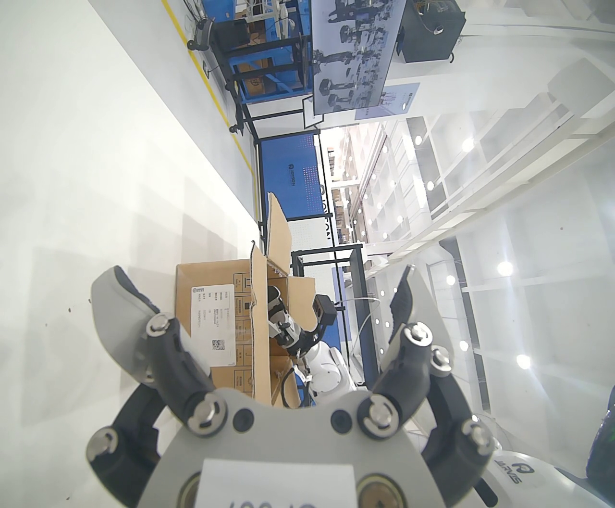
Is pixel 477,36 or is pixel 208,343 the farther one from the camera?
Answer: pixel 477,36
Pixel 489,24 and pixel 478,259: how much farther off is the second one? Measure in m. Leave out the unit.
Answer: 1.68
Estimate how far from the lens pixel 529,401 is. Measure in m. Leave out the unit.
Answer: 3.47
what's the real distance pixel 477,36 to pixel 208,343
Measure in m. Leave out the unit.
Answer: 4.87
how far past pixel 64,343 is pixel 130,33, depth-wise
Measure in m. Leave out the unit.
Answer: 0.91
